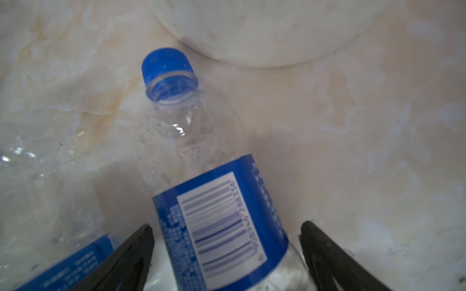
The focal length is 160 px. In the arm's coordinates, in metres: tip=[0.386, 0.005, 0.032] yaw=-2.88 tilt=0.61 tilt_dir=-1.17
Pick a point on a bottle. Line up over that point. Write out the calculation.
Bottle: pixel (230, 249)
Spot straight below the gripper: (228, 232)
Offset right in the picture ≈ 0.004 m
Offset up in the picture ≈ 0.007 m, after correcting for the viewing angle (in raw pixels, the point is below the landing spot)
Picture right, in the arm's axes = (cos(yaw), sin(yaw)) = (cos(-2.88), sin(-2.88)) = (-0.966, -0.259)
Picture up, in the arm's axes = (-sin(yaw), cos(yaw)) = (0.259, -0.966)
Move = offset right × picture right + offset up × picture up = 0.004 × (-0.966, -0.259) + 0.007 × (0.259, -0.966) = (-0.002, -0.008) m
Goal = tip + move = (0.386, 0.005) + (-0.002, -0.008) = (0.384, -0.003) m
Distance to move = √((-0.002)² + (-0.008)²) = 0.008 m
Lined up before the move (within 0.02 m)? 0.008 < 0.02, so yes
